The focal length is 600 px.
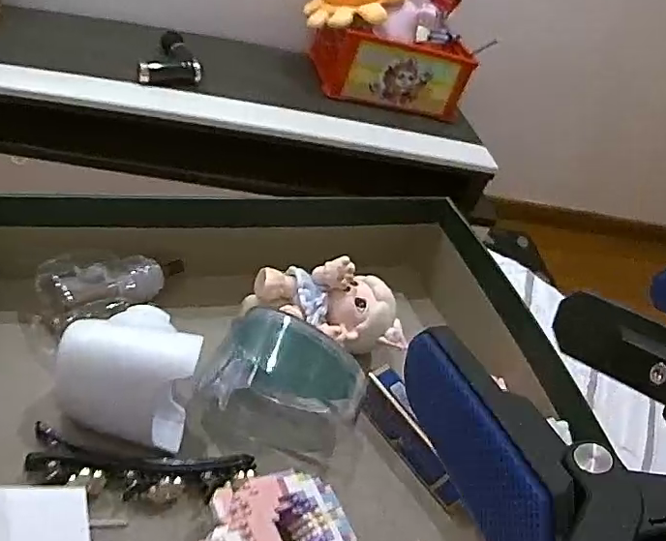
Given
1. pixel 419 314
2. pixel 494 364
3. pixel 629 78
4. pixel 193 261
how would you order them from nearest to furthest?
pixel 193 261 < pixel 494 364 < pixel 419 314 < pixel 629 78

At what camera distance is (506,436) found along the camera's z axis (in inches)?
3.49

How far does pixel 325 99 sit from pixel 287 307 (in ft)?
3.24

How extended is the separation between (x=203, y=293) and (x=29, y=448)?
0.12 meters

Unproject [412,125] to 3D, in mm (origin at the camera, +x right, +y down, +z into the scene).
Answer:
(177, -297, 1237)

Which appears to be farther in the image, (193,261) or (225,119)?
(225,119)

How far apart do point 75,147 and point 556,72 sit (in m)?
1.29

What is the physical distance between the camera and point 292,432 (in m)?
0.27

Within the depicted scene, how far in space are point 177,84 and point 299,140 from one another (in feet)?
0.82

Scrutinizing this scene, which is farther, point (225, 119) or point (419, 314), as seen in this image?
point (225, 119)

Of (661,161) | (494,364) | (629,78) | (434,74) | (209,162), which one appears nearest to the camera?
(494,364)

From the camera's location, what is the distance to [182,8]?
1183 mm

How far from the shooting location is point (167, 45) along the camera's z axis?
3.569 ft

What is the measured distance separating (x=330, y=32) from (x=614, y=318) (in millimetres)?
1163

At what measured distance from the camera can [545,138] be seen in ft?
5.61

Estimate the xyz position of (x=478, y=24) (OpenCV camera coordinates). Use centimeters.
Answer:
(39.8, -58.7, 139.2)

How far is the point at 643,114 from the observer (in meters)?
1.75

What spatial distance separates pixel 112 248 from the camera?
10.53 inches

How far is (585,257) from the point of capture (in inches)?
75.77

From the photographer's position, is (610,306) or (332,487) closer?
(610,306)

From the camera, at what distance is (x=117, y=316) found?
0.24 m

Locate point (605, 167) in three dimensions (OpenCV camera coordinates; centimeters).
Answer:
(94.6, -29.1, 186.3)

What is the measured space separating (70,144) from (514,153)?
1268mm
